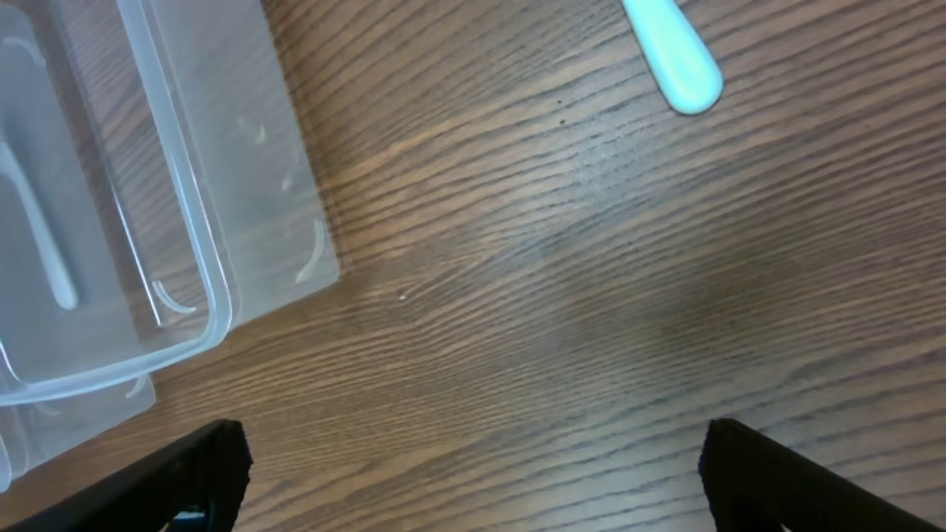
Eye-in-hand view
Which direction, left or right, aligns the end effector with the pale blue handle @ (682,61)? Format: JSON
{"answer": "right"}
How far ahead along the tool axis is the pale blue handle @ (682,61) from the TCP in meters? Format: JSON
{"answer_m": 0.144}
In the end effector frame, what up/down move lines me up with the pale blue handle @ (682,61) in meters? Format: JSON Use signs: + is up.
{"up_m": 0.066}
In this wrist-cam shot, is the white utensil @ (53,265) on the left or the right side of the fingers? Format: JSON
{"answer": "left"}
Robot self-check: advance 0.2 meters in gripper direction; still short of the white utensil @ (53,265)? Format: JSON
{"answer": true}
